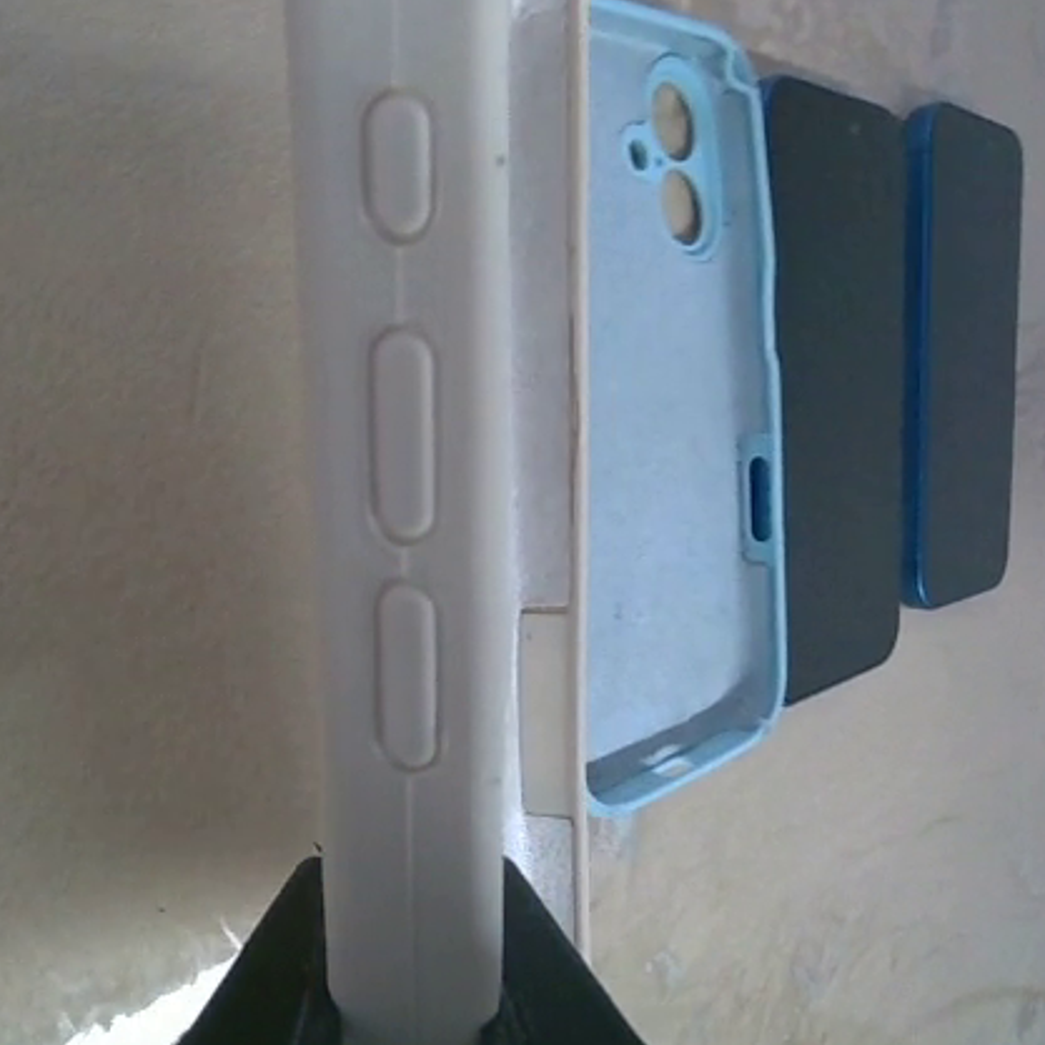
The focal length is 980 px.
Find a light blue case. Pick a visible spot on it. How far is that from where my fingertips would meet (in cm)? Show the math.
Where the fingertips would meet: at (407, 911), depth ≈ 9.5 cm
Light blue case: at (682, 417), depth ≈ 20.6 cm
Ahead = object depth - fingertip depth = 20.6 - 9.5 = 11.1 cm
Right of the fingertips ≈ 5.9 cm
Down from the fingertips ≈ -6.5 cm
Distance = sqrt(ahead^2 + right^2 + down^2) = sqrt(11.1^2 + 5.9^2 + (-6.5)^2) = 14.2 cm
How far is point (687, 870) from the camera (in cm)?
22.4
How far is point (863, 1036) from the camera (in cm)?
29.1
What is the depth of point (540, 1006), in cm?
6.4
